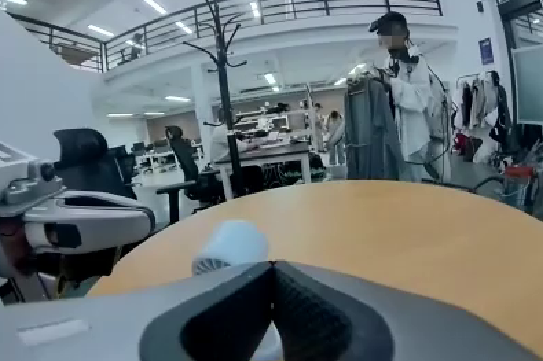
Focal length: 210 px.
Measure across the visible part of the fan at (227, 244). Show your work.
Actual size ≈ 5.7 cm
Edges: (200, 250), (265, 236)
Size in pixels = sqrt((265 - 200)^2 + (250 - 236)^2) = 66 px
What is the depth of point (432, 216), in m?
0.43
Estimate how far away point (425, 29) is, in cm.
291.2
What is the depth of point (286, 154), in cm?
163.8
